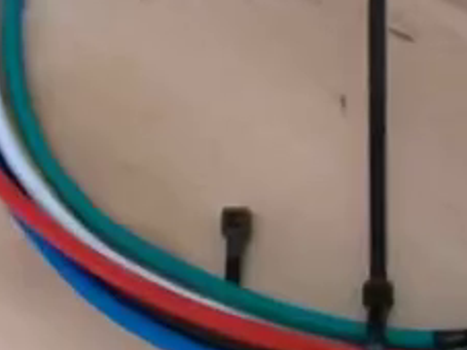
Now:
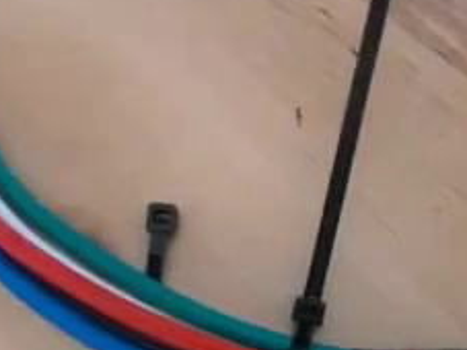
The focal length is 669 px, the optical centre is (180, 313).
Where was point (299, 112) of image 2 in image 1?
[343, 99]
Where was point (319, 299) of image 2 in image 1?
[385, 280]
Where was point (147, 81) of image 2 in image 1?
[195, 95]
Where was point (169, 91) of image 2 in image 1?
[217, 101]
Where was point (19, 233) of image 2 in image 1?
[90, 255]
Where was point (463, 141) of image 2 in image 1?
out of view
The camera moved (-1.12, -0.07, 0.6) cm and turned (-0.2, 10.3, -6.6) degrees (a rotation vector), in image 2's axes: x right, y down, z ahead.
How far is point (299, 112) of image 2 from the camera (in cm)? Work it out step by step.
Match in image 1: (343, 99)
Lens distortion: small
Corrected for the turn = (343, 99) rotated by (0.2, -10.3, 6.6) degrees = (243, 116)
Shift in x = 243 − 299 = -56 px
Pixels from centre = 243 − 180 = 63 px
Depth = (focal length × move right − pixels from centre × move ahead) / shift = (669 × (-1.12) − 63 × 0.6) / (-56) = (-749.28 − 37.8) / (-56) = -787.08 / (-56) = 14.1 cm
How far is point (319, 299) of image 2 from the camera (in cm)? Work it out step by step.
Match in image 1: (385, 280)
Lens distortion: small
Corrected for the turn = (385, 280) rotated by (0.2, -10.3, 6.6) degrees = (262, 295)
Shift in x = 262 − 319 = -57 px
Pixels from centre = 262 − 180 = 82 px
Depth = (focal length × move right − pixels from centre × move ahead) / shift = (669 × (-1.12) − 82 × 0.6) / (-57) = (-749.28 − 49.2) / (-57) = -798.48 / (-57) = 14.0 cm
